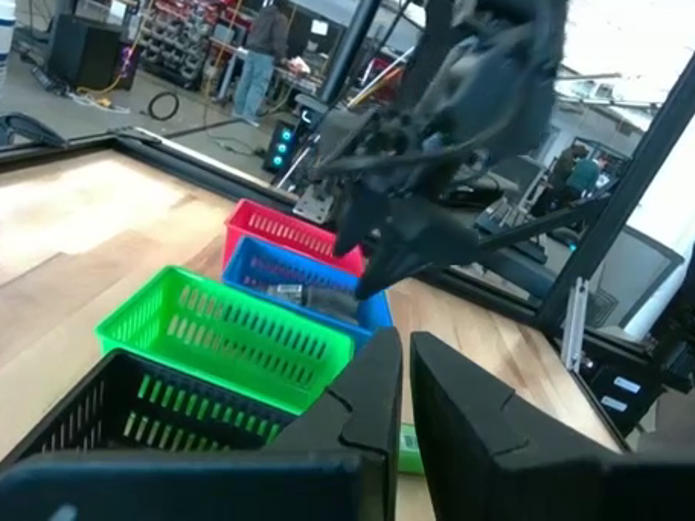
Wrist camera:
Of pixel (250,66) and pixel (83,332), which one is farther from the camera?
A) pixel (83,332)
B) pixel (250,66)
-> B
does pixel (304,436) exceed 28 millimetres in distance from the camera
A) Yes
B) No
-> A
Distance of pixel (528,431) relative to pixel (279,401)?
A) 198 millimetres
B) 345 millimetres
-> B
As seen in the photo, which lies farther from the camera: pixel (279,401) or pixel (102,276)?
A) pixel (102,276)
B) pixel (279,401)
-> A
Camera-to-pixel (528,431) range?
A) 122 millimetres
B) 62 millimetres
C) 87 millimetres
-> B
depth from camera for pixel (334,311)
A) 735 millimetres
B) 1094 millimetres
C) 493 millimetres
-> C
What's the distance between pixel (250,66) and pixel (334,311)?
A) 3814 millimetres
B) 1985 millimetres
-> A
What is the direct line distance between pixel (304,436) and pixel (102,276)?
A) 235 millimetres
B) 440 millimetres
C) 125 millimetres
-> B
